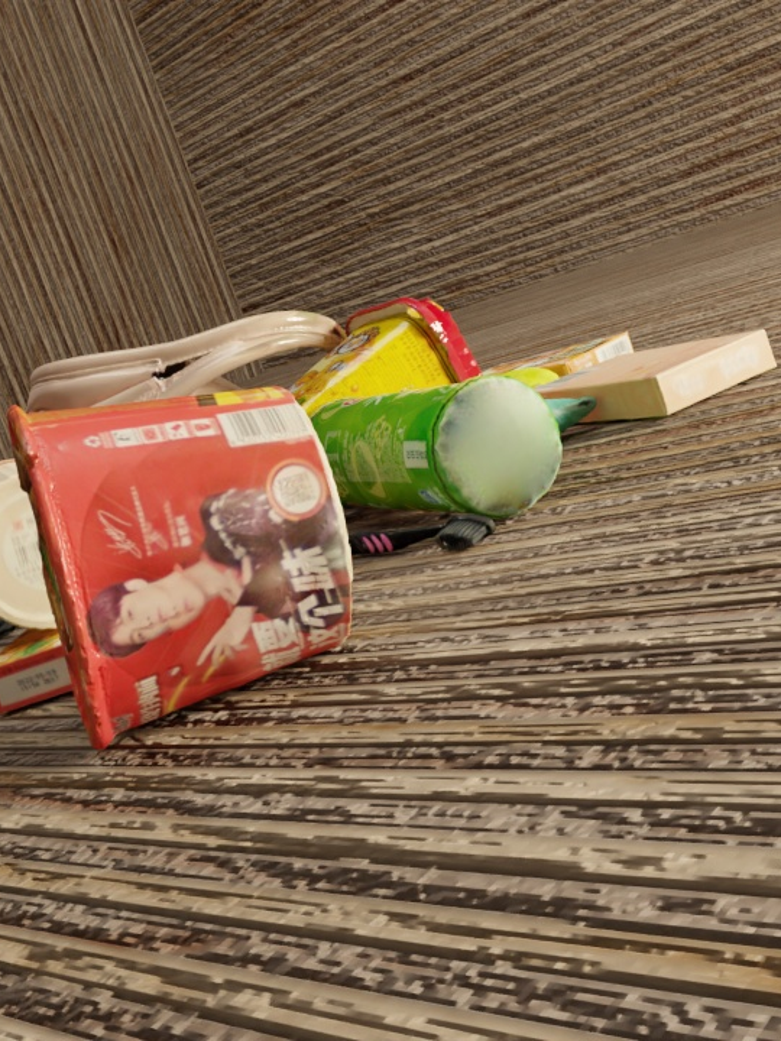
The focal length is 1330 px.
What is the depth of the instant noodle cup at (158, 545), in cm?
52.3
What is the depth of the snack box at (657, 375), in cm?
84.3
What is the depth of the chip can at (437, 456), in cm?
74.1
